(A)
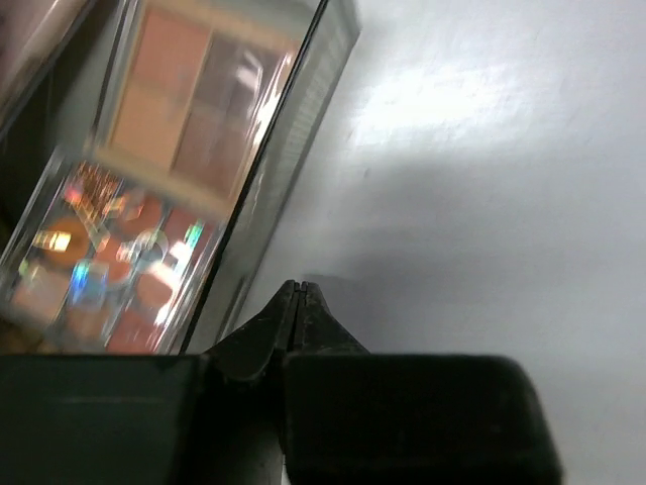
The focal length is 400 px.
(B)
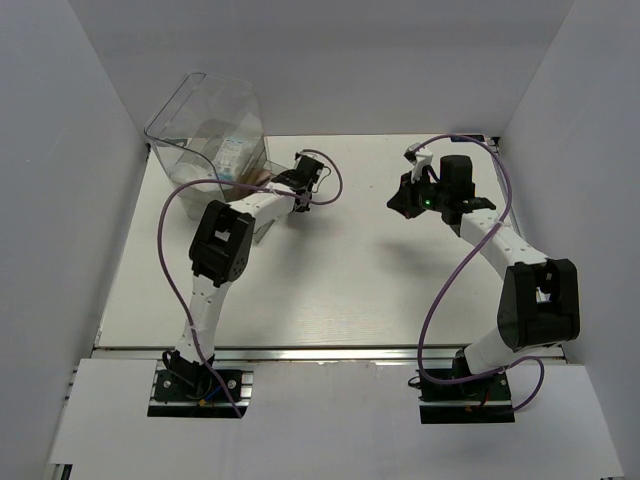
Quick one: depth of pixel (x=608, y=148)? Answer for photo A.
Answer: around 0.130 meters
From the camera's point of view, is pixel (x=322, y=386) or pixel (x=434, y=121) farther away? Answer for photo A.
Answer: pixel (x=434, y=121)
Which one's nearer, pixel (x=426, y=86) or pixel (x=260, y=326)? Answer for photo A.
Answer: pixel (x=260, y=326)
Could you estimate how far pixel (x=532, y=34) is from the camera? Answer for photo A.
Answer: around 0.128 meters
